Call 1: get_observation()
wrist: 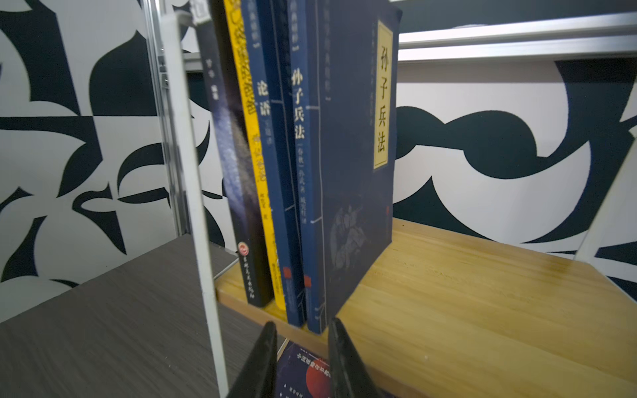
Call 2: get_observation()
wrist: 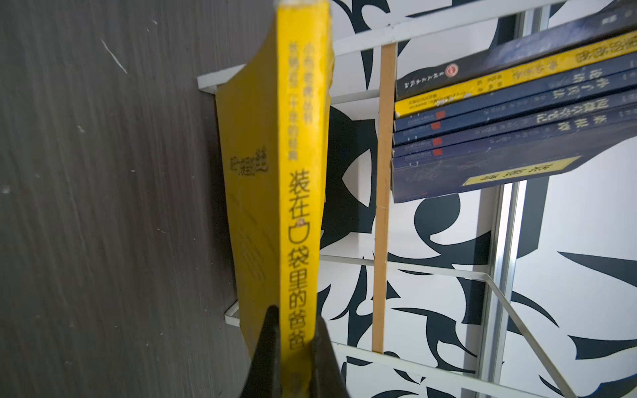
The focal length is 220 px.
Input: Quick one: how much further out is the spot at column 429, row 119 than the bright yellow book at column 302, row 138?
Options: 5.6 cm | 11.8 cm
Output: 11.8 cm
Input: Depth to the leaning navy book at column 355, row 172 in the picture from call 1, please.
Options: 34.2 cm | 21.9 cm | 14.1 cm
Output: 14.1 cm
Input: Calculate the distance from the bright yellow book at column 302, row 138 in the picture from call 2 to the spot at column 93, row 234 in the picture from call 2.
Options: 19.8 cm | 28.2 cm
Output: 19.8 cm
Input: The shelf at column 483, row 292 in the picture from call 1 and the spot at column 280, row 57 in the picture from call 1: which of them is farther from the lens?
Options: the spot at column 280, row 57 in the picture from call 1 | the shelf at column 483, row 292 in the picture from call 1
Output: the shelf at column 483, row 292 in the picture from call 1
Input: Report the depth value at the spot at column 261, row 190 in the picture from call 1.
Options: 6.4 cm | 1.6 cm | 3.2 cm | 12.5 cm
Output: 12.5 cm
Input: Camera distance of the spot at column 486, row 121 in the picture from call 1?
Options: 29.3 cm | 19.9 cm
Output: 29.3 cm
